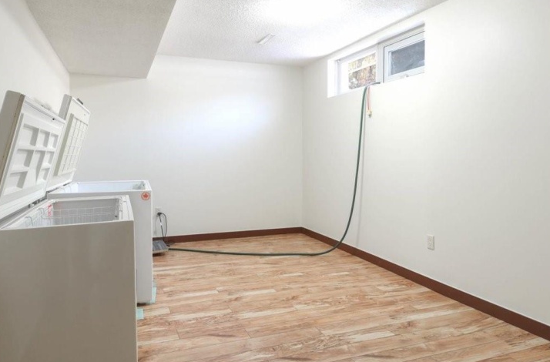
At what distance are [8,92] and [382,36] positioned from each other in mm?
3231

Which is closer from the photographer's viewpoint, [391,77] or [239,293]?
[239,293]

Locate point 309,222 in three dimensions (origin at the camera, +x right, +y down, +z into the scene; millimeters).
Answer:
(469, 564, 5176)

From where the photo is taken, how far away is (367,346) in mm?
2176

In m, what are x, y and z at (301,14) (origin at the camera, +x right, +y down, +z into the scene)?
(0.22, -1.40, 3.14)

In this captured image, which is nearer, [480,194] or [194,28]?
[480,194]

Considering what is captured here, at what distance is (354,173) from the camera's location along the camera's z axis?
4.11 m

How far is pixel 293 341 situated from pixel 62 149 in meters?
1.93

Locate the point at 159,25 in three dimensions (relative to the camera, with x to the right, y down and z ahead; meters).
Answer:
(-0.82, -1.10, 2.63)

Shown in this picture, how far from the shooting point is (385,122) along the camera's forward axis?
3608mm

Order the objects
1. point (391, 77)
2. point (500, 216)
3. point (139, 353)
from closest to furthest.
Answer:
point (139, 353) → point (500, 216) → point (391, 77)

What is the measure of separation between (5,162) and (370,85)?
10.6 ft

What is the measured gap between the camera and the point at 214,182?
486cm

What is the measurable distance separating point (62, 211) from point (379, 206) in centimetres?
276

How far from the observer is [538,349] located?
216cm

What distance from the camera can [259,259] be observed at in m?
4.02

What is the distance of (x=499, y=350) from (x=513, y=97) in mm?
1546

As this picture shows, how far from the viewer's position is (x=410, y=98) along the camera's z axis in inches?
130

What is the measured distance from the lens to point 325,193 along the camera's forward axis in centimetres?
473

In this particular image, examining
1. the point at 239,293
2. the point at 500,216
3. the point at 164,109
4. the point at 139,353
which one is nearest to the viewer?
the point at 139,353

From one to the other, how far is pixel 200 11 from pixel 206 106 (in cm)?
182

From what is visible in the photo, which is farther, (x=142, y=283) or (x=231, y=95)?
(x=231, y=95)

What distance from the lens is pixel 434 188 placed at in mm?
3082
